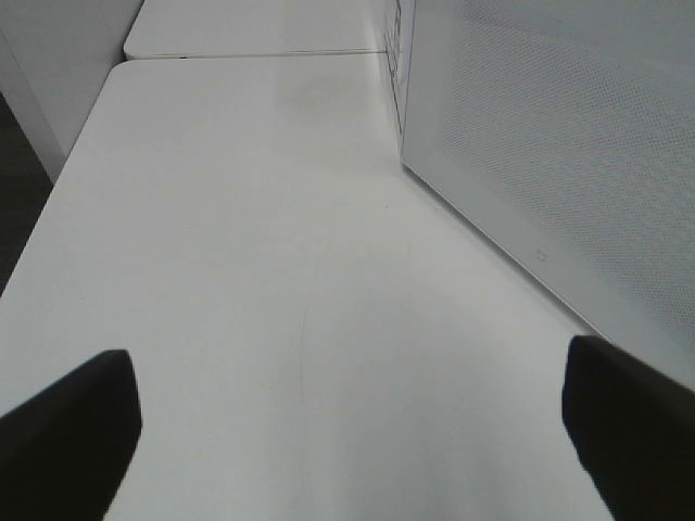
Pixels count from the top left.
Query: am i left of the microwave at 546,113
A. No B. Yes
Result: B
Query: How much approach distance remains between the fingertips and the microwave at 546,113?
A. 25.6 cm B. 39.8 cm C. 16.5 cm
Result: A
